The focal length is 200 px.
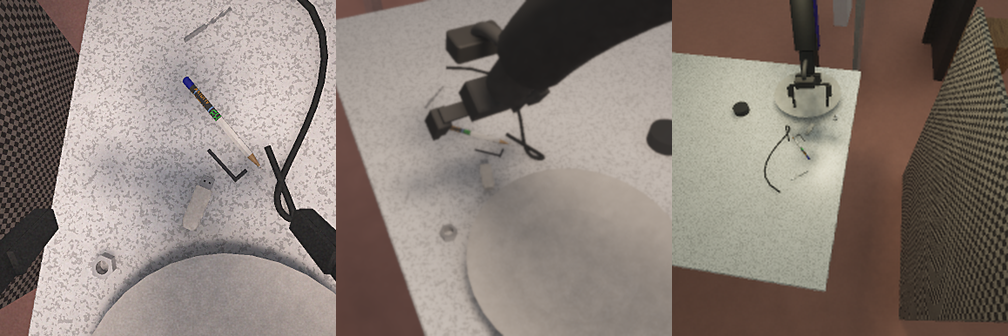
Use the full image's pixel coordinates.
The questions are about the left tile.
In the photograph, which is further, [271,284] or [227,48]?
[227,48]

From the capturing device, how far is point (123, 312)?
17.2 centimetres

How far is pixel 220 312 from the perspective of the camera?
0.178m

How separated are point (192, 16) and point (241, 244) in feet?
0.818

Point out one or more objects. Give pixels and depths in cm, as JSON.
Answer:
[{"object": "hex key", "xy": [225, 168], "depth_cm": 19.6}, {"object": "plug", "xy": [198, 204], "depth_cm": 18.8}, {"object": "nut", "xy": [99, 270], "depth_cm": 19.3}, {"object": "pencil", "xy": [220, 121], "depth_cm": 20.0}]

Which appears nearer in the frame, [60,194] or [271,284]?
[271,284]

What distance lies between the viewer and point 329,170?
7.43 inches

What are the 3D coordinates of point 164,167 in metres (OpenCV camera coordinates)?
(-0.003, -0.001, 0.206)

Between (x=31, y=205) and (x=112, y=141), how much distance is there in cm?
60.7

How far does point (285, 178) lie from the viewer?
0.187m

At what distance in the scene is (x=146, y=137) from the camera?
213mm

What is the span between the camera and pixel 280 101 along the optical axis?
0.204 metres

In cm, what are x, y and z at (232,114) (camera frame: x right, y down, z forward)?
(6.7, -5.6, 20.7)

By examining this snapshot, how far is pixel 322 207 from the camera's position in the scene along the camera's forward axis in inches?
7.27

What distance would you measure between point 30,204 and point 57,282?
564 millimetres

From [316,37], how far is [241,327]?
0.976 feet

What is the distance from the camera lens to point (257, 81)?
0.686ft
